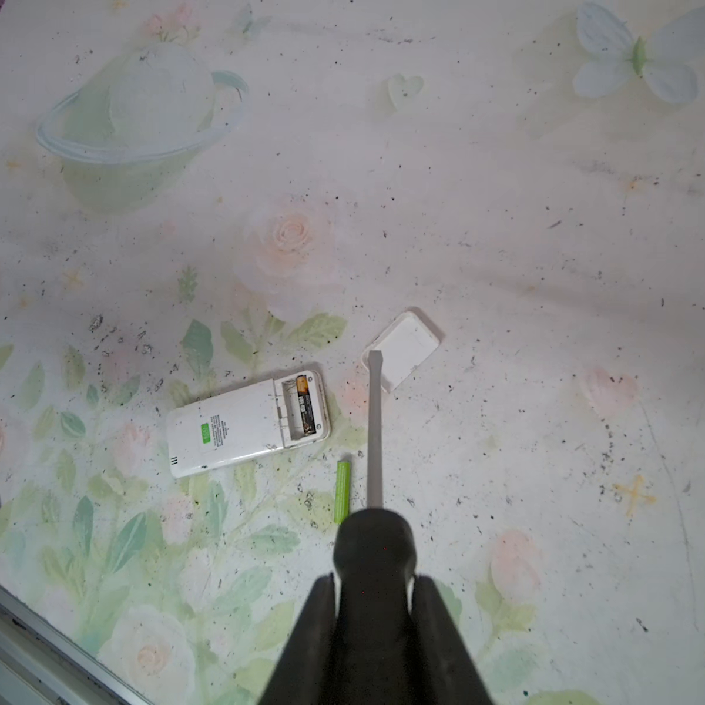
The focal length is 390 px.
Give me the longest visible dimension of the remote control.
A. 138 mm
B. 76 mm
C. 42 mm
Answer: A
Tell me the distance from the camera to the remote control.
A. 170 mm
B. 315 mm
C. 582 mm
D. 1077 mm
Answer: B
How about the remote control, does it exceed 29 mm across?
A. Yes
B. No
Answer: A
